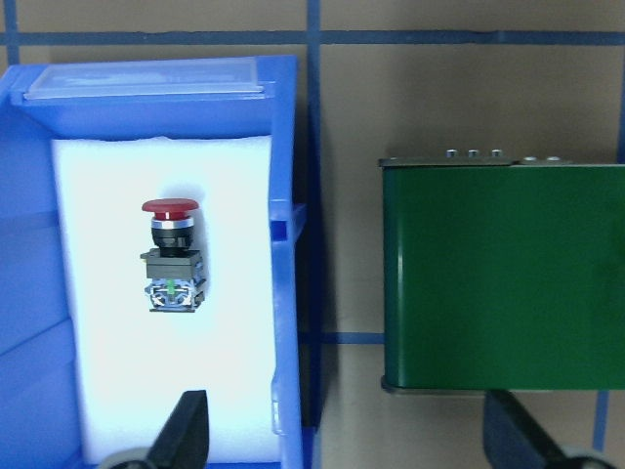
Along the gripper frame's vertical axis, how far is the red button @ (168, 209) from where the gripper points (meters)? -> 0.059 meters up.
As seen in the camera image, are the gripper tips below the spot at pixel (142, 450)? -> No.
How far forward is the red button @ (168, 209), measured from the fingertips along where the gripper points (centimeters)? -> 14.9 centimeters.
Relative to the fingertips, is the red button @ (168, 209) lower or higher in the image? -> Higher.
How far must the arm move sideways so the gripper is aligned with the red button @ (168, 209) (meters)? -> 0.111 meters to the left.
